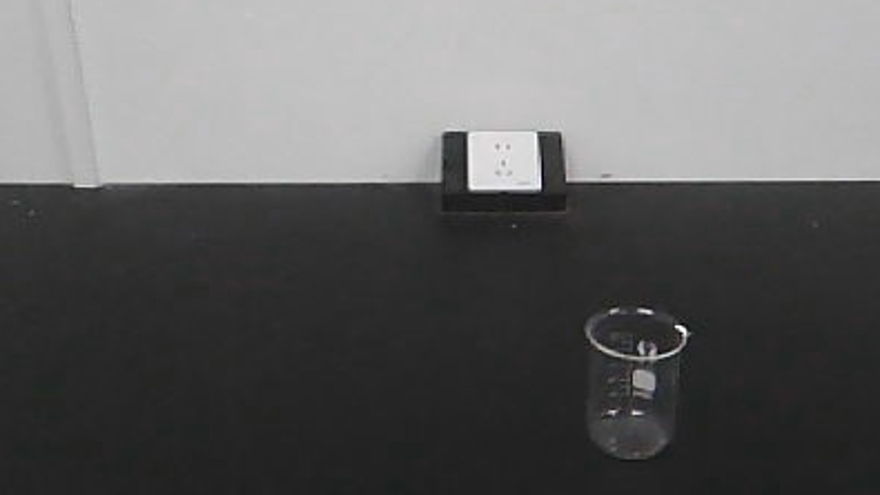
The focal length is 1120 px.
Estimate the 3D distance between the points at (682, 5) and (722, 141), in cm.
17.3
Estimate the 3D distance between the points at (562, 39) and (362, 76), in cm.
24.0
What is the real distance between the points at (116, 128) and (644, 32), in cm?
64.0
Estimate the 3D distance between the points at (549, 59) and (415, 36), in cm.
15.8
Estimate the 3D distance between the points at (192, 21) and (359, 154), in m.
0.248
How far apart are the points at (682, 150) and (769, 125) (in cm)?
10.7
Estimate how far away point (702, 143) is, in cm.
135.0
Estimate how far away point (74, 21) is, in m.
1.283
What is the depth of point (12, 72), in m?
1.326
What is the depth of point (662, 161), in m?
1.362
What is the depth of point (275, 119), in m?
1.329
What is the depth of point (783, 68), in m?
1.310
